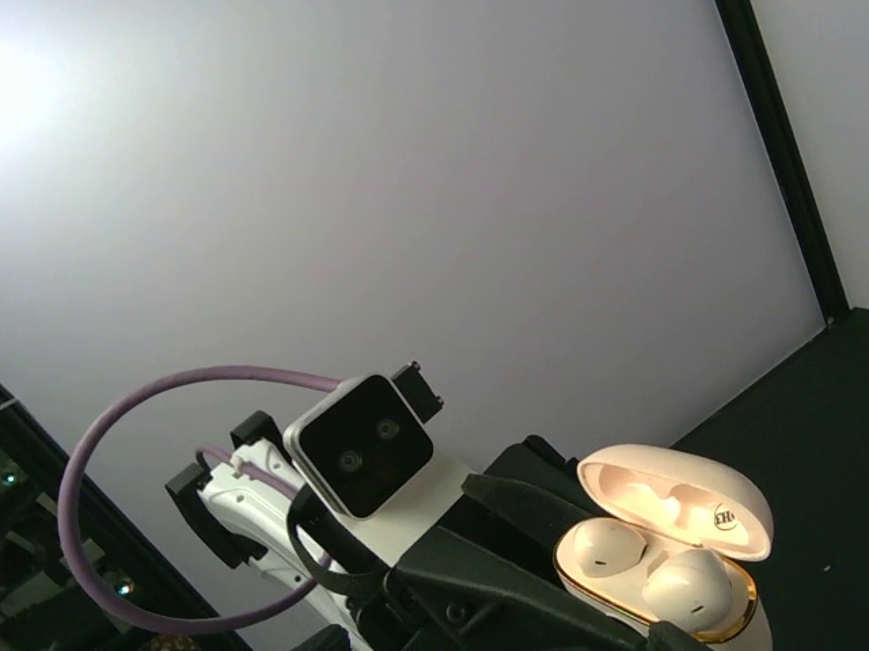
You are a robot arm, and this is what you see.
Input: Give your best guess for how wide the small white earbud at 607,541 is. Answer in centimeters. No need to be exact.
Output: 2 centimeters.
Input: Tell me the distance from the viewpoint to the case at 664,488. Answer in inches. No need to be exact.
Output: 6 inches.
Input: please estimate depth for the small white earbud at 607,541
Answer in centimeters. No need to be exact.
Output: 15 centimeters.
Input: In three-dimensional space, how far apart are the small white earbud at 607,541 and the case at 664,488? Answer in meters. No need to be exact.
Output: 0.02 meters.
